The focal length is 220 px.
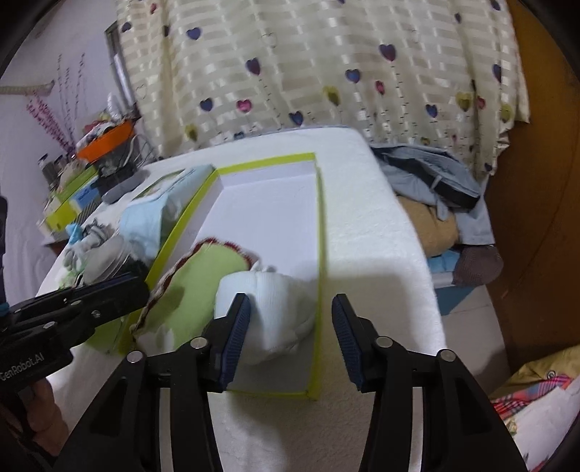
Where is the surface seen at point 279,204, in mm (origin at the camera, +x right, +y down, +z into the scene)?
(-11, -47, 267)

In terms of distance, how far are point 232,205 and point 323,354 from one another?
21.8 centimetres

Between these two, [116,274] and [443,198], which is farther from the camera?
[443,198]

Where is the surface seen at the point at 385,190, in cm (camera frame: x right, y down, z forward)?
(12.0, -6.6, 25.4)

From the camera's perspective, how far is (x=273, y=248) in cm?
21.5

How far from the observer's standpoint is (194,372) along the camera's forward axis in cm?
5.9

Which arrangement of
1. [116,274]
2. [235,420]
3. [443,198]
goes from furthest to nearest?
[443,198]
[116,274]
[235,420]

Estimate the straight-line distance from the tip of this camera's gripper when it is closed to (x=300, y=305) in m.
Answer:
0.006

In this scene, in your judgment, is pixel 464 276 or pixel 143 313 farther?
pixel 464 276

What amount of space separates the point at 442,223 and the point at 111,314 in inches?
23.48

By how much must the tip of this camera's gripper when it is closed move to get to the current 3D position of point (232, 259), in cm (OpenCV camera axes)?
(-4.5, -2.4, 4.0)

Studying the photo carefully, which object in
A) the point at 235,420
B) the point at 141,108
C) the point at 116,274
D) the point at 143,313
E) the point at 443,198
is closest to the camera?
the point at 235,420

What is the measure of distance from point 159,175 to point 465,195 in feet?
2.488

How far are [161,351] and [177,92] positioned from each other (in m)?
0.766

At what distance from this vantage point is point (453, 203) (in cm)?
41.7

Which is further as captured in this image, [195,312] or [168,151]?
[168,151]

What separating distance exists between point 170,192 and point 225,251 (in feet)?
0.386

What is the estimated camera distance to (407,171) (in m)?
0.514

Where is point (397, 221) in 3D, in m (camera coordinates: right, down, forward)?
(0.111, -0.022, 0.208)

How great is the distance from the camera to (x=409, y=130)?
626mm

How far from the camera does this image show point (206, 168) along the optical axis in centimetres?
29.0

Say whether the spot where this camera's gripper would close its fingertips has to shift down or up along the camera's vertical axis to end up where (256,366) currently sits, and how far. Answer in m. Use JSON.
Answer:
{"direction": "down", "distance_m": 0.048}

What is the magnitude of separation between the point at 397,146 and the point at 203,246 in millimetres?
589

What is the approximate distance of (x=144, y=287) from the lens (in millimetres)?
112

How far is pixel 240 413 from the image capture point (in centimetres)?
11.1

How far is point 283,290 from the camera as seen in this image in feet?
0.416

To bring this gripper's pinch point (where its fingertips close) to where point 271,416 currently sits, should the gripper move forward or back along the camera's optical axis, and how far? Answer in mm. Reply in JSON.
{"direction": "back", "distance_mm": 21}
